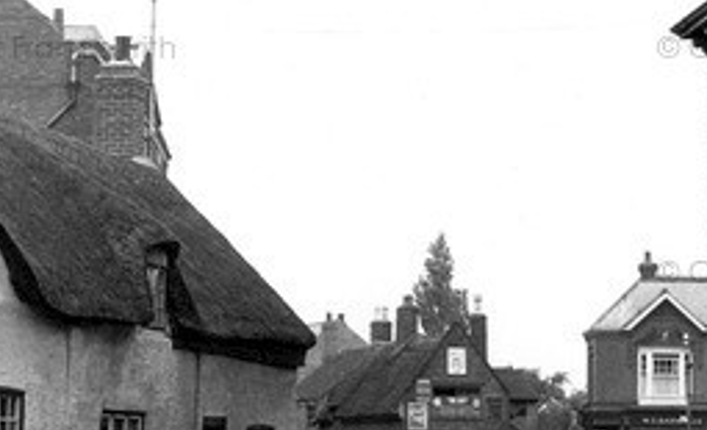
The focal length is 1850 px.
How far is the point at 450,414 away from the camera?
248ft

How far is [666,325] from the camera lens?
7137cm

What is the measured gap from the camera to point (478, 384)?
2976 inches

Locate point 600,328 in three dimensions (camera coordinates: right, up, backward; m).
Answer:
(9.69, -4.46, -72.14)

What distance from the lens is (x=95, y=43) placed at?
44.8 m

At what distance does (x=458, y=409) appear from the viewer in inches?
2972

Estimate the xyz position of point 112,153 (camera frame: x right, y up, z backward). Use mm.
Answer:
(-4990, 1258, -38764)

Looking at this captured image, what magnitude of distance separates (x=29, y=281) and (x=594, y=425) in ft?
159

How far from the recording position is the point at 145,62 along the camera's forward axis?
42.9 metres

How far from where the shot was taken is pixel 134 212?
1252 inches

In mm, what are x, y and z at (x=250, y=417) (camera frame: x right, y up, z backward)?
(-1918, -3793, -34699)

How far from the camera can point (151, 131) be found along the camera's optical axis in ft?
144

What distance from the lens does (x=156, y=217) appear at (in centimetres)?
3448
